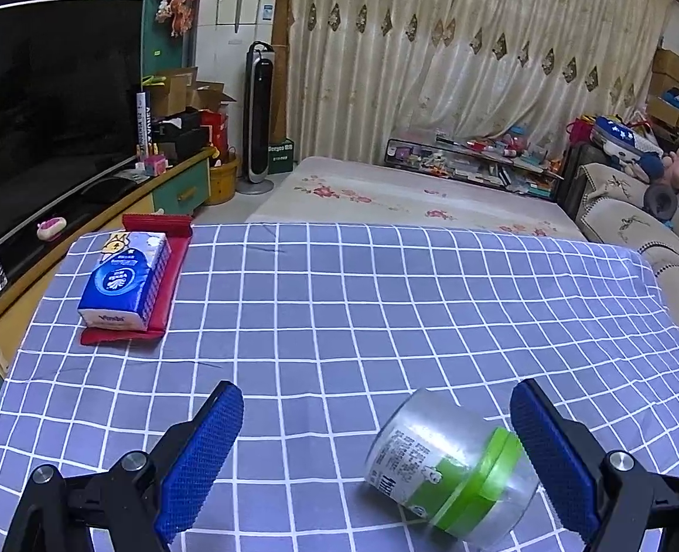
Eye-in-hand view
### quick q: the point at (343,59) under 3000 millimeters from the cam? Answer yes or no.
Yes

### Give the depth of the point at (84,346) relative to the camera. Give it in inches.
8.1 inches

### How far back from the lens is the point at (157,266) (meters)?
0.243 meters

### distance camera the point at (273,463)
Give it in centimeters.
16.2 centimeters

